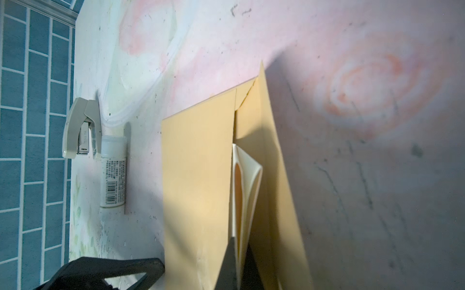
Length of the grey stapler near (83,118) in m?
about 0.095 meters
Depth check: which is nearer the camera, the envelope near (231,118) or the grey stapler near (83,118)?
the envelope
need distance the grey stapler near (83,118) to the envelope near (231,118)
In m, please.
about 0.311 meters
